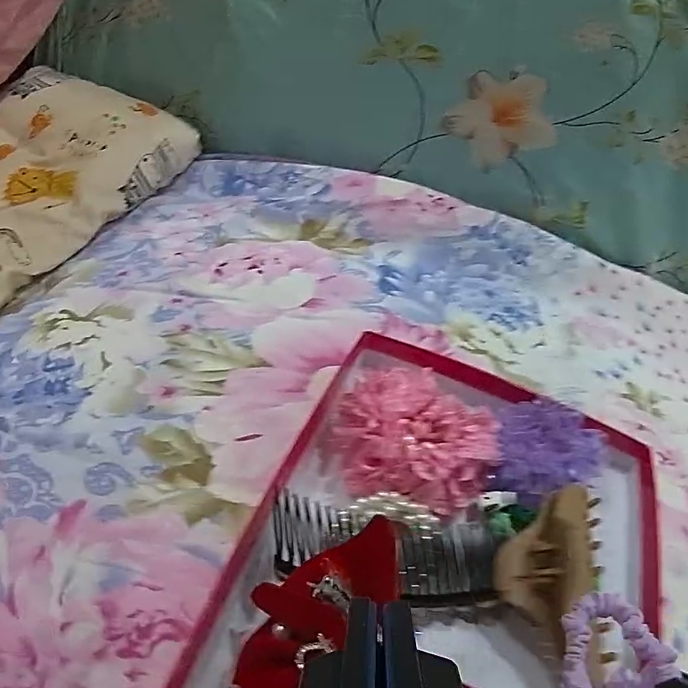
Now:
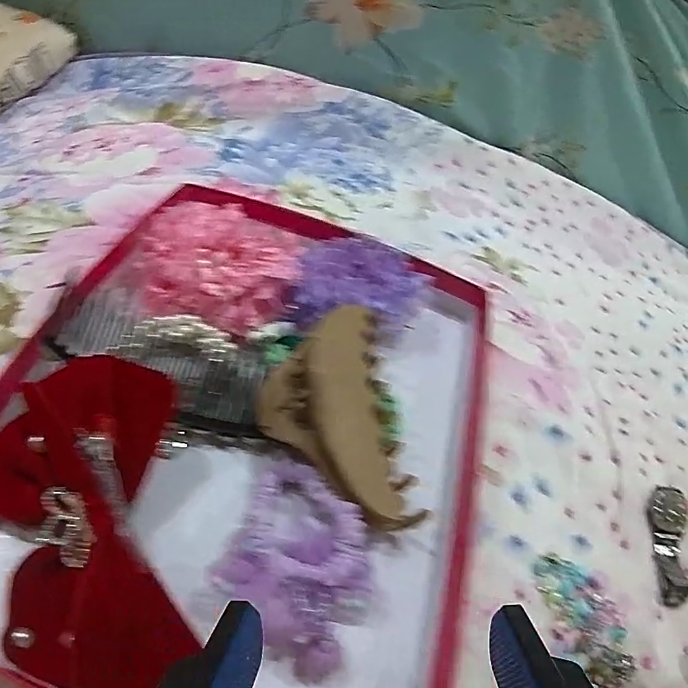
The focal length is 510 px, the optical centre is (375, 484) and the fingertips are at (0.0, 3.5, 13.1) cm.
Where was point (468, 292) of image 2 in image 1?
[633, 447]
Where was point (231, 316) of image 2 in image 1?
[439, 497]
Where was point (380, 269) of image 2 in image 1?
[562, 433]
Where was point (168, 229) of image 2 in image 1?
[373, 401]
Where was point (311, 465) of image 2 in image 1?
[538, 627]
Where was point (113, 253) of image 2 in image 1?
[313, 417]
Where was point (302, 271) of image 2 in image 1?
[501, 448]
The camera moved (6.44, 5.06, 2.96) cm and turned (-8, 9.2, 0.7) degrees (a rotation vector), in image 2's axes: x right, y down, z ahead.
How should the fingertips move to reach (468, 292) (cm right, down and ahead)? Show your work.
Match in image 1: (633, 447)
Lens distortion: too large to triangulate
Depth by eye ≈ 30.9 cm
Right of the camera ≈ 6.0 cm
Down from the camera ≈ -12.4 cm
From the fingertips = (right, down, depth) − fingertips = (6.0, -12.4, 30.9) − (0.0, 3.5, 13.1) = (6.0, -15.9, 17.8) cm
Would closing now pinch that exact spot? no
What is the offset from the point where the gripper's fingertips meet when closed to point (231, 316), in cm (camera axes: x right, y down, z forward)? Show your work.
Match in image 1: (439, 497)
Lens distortion: too large to triangulate
Depth by eye ≈ 24.0 cm
Right of the camera ≈ -7.3 cm
Down from the camera ≈ -8.4 cm
From the fingertips = (right, down, depth) − fingertips = (-7.3, -8.4, 24.0) − (0.0, 3.5, 13.1) = (-7.3, -11.9, 10.9) cm
Would closing now pinch that exact spot? no
